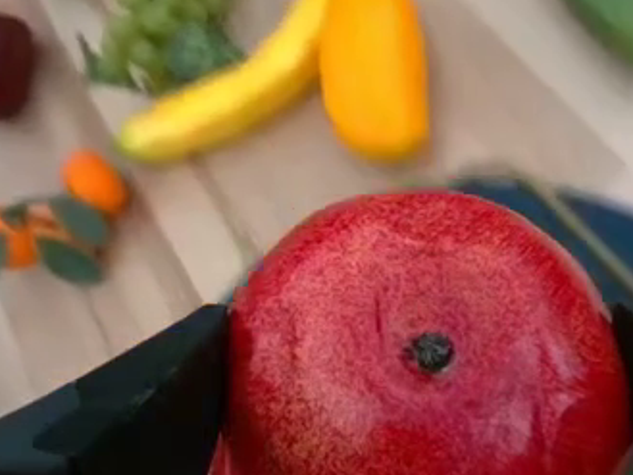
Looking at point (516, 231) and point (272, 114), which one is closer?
point (516, 231)

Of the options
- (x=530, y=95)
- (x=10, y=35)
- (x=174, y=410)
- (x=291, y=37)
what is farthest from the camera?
(x=10, y=35)

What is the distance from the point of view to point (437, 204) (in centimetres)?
10.1

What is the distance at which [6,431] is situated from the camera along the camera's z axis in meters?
0.065

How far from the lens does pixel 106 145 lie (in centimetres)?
44.9

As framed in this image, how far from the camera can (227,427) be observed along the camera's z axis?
0.097 metres

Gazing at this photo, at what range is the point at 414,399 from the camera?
85mm

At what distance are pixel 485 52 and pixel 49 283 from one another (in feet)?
1.079

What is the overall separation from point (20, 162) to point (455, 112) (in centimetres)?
33.4

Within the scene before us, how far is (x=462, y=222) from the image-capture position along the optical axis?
9.8 cm

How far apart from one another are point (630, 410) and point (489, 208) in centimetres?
3.9

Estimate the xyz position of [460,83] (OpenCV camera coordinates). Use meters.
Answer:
(0.081, -0.086, 0.341)

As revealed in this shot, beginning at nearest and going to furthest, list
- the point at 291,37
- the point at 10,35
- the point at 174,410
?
1. the point at 174,410
2. the point at 291,37
3. the point at 10,35

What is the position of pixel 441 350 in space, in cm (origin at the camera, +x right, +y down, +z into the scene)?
(1.8, 1.6, 8.6)

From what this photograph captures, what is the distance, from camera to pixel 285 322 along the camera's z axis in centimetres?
9.4

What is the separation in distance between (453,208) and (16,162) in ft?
1.516

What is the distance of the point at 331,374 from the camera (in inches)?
3.49

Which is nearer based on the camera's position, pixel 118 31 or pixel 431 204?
pixel 431 204

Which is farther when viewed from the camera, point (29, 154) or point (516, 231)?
point (29, 154)

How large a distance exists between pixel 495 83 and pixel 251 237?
0.552ft

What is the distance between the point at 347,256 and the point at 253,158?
0.304 meters

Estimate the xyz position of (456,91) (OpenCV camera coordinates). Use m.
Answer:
(0.079, -0.082, 0.341)

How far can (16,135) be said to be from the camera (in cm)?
49.2
